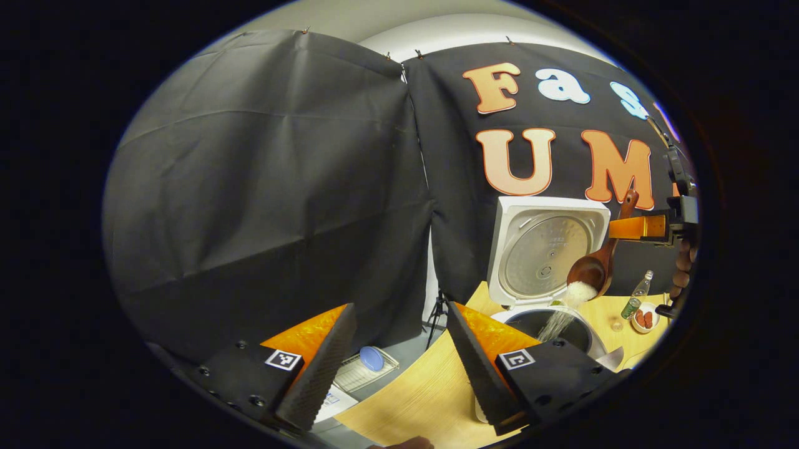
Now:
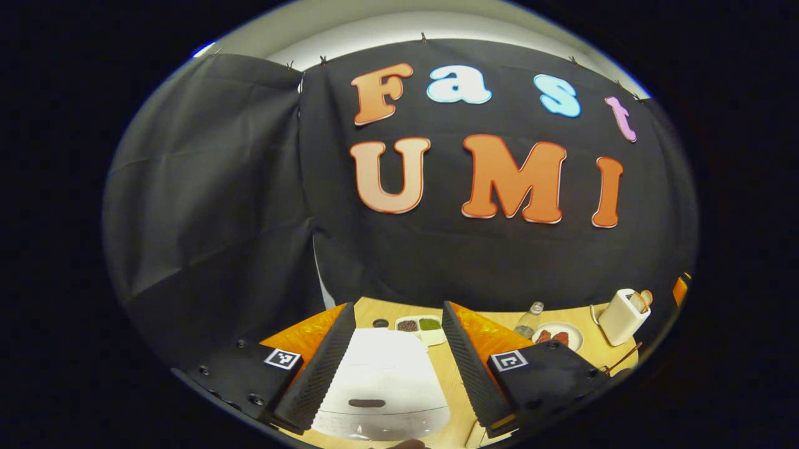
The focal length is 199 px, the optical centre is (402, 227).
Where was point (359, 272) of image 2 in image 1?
[469, 258]
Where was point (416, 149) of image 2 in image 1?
[543, 138]
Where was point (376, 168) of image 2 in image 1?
[505, 153]
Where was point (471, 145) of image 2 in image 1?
[587, 138]
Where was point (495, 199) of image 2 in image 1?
[610, 186]
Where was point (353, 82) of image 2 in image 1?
[465, 75]
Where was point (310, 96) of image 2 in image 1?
[419, 86]
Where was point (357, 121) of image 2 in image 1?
[480, 110]
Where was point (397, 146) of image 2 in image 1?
[525, 134]
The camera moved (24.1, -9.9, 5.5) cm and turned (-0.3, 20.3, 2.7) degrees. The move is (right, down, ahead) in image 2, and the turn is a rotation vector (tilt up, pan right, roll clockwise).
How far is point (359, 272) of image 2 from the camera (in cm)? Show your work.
Match in image 1: (469, 258)
Lens distortion: too large to triangulate
Estimated depth ≈ 96.3 cm
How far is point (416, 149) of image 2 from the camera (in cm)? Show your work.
Match in image 1: (543, 138)
Lens distortion: too large to triangulate
Estimated depth ≈ 62.7 cm
